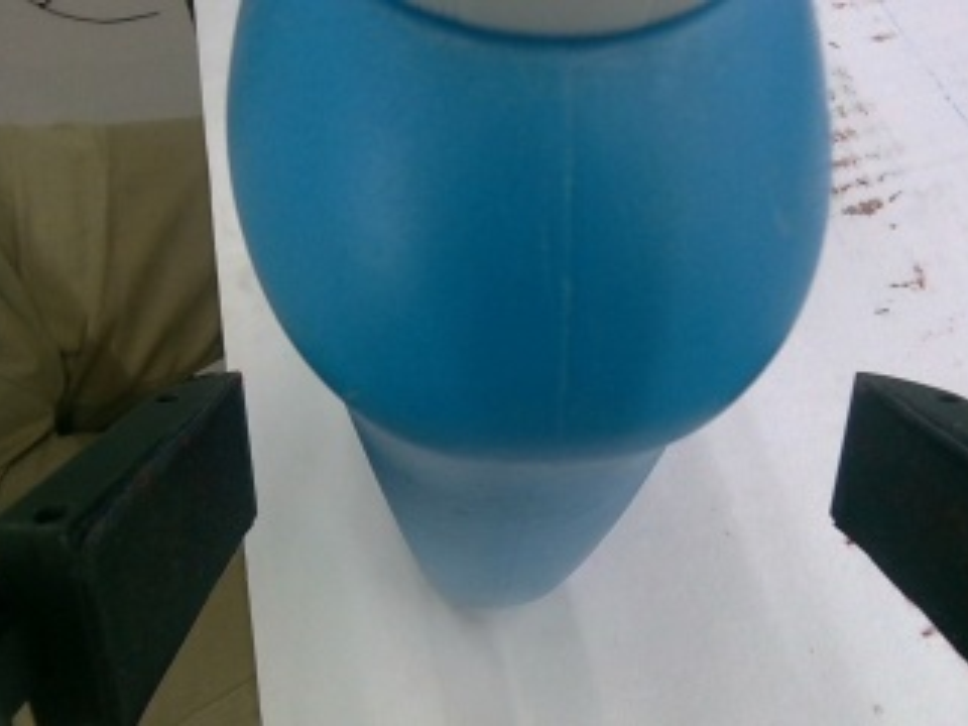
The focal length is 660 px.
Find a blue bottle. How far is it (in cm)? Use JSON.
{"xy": [530, 204], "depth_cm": 4.1}
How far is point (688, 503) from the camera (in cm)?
20.2
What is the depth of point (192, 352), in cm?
40.5
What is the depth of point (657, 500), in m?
0.202
